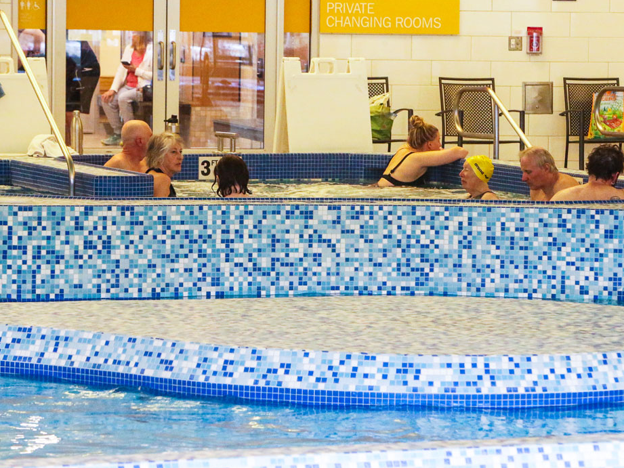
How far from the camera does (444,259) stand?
1045 centimetres

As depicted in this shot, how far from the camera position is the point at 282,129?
741 inches

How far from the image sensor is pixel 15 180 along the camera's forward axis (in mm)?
14461

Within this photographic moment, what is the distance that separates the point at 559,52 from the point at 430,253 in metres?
12.6

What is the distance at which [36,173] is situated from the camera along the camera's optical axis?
13520 millimetres

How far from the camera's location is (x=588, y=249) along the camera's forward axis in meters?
10.5

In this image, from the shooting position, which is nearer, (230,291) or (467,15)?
(230,291)

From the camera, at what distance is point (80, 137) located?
18.1 m

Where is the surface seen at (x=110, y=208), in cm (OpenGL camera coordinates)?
(-84, 10, -990)

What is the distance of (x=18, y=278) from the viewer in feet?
31.7

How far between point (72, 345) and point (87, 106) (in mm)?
14365

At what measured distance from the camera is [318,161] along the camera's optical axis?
17.9 m

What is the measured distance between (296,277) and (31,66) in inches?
354

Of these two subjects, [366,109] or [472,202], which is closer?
[472,202]

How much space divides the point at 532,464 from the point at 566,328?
7.39 ft

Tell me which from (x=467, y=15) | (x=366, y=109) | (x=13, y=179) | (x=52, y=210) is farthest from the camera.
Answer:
(x=467, y=15)

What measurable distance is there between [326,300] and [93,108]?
13297mm

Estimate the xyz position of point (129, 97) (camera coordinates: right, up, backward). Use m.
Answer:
(-1.70, 1.27, -22.19)

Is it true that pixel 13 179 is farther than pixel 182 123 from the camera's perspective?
No

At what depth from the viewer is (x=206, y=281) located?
33.3 ft

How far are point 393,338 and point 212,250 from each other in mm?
2724

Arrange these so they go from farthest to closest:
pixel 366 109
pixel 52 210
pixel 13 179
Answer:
pixel 366 109
pixel 13 179
pixel 52 210

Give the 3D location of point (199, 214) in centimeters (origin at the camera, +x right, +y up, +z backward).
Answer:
(-48, 8, -1007)
